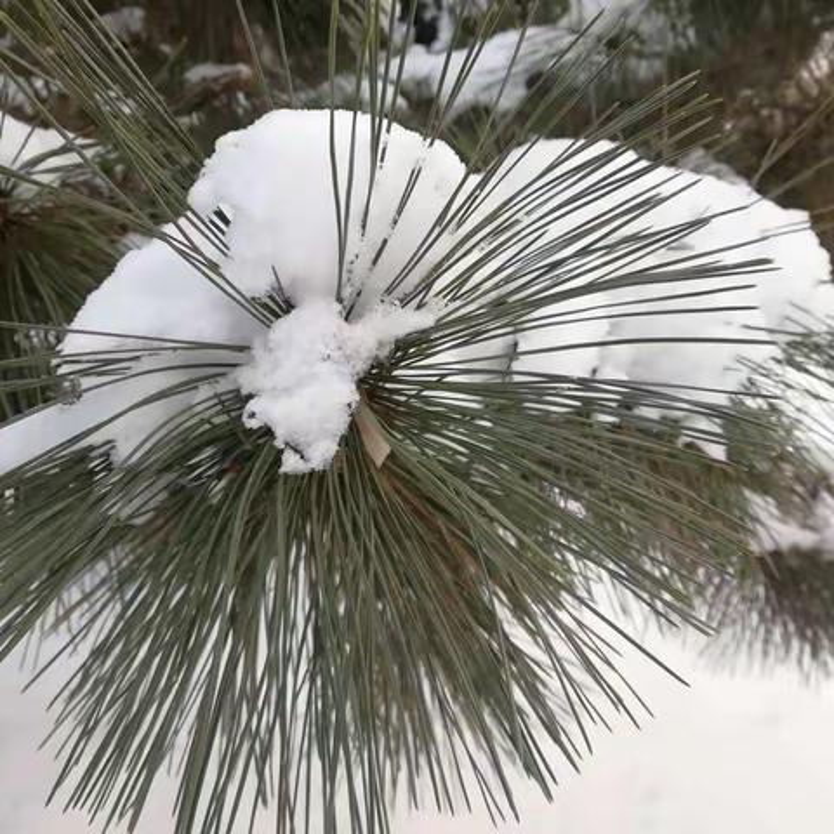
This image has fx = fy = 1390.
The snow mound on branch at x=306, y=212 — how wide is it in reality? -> 91 mm
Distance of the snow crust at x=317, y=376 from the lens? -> 483 mm
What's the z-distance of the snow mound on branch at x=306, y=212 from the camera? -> 489 mm
